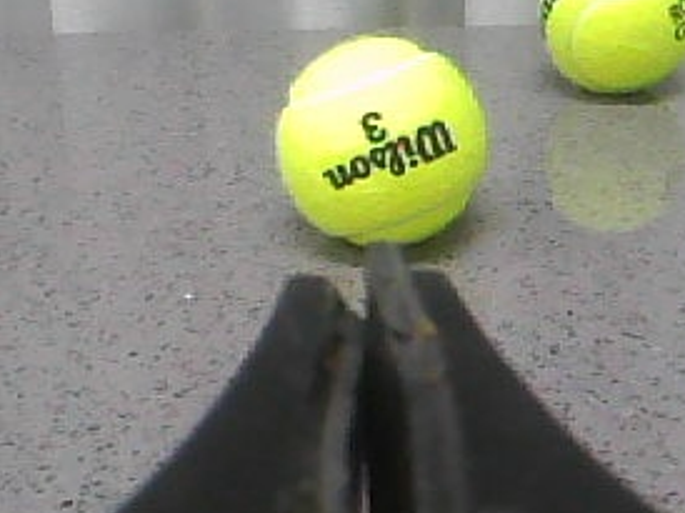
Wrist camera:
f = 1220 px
Q: depth of the spot at pixel (596, 71)
A: 525 millimetres.
Q: the depth at the spot at pixel (383, 138)?
A: 371 millimetres.
Q: Determine whether the spot at pixel (216, 126) or the spot at pixel (296, 66) is closer to the camera.
A: The spot at pixel (216, 126).
Q: Pick the nearer of the spot at pixel (551, 173) and the spot at pixel (278, 361).
A: The spot at pixel (278, 361).
Q: Need depth of the spot at pixel (413, 311) from the camera.
A: 106 millimetres.
Q: How far is the spot at pixel (278, 361) from the spot at pixel (383, 138)?
A: 277 millimetres.
Q: How far is the spot at pixel (596, 71) away from the spot at pixel (551, 173)?
A: 85 millimetres.
